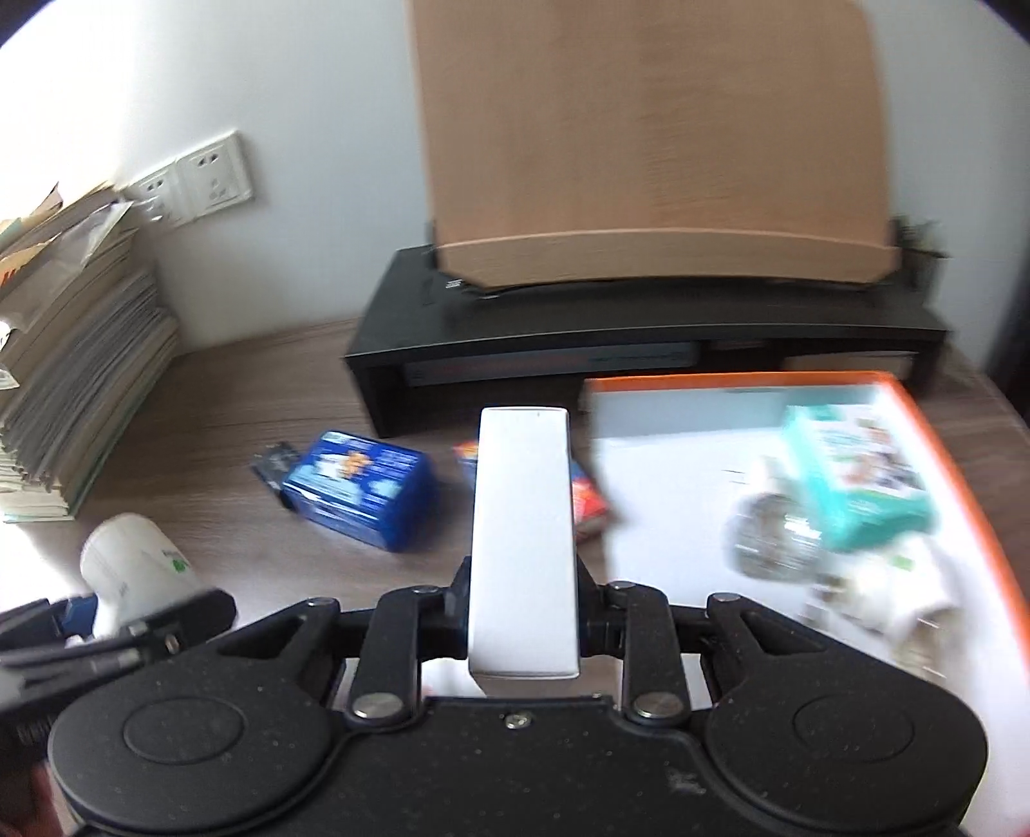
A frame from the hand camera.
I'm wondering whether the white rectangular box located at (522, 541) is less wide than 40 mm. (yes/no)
yes

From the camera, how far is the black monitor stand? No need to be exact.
295 mm

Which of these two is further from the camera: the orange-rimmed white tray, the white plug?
the orange-rimmed white tray

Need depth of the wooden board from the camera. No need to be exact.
280 mm

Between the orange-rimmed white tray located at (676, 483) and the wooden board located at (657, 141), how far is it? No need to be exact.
241 mm

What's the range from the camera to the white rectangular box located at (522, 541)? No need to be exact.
106 mm

